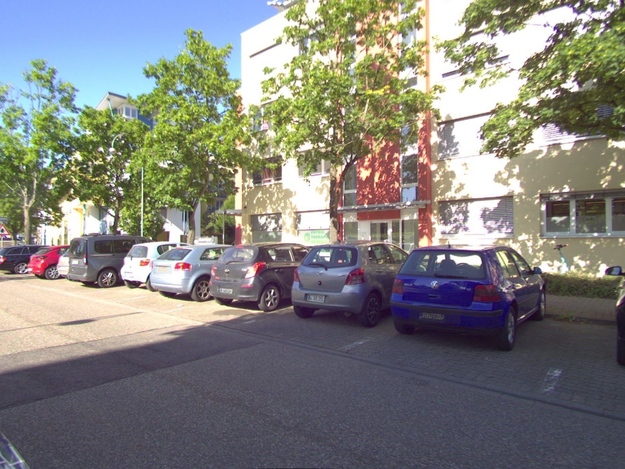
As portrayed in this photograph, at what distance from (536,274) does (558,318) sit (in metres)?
1.33

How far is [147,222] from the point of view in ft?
143

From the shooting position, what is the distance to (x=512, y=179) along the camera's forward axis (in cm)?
1550

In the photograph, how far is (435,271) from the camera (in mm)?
5645

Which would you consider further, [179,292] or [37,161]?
[37,161]

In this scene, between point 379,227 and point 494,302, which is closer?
point 494,302

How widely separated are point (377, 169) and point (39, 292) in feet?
48.0

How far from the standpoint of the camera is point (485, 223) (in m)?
16.2

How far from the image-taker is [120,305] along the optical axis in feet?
33.9

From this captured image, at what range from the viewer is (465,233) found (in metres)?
16.7

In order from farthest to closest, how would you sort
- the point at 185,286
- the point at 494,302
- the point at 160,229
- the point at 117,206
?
the point at 160,229
the point at 117,206
the point at 185,286
the point at 494,302

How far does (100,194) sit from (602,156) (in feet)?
88.5

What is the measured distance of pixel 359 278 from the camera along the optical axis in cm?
676

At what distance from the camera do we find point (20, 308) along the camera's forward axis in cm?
956

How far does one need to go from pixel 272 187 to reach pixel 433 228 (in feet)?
33.7

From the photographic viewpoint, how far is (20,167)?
2241 cm

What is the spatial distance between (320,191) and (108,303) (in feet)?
42.8

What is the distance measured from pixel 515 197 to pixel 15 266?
23.1 m

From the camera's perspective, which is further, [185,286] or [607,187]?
[607,187]

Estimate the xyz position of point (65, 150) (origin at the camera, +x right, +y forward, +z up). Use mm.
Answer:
(-17711, 27179, 5880)

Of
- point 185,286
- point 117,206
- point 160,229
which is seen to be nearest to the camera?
point 185,286

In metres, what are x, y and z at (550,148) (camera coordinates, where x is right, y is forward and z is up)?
(8.73, 14.73, 3.07)

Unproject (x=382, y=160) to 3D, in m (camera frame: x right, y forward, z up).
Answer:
(3.26, 18.49, 3.37)
